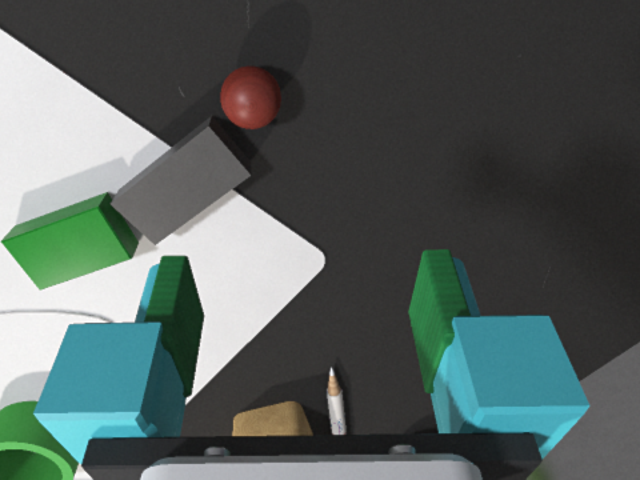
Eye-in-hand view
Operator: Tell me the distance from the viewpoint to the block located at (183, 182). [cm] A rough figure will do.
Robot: 34 cm
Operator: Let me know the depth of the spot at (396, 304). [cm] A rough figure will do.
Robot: 46 cm
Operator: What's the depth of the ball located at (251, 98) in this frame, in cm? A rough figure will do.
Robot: 30 cm
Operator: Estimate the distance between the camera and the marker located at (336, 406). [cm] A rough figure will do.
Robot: 50 cm
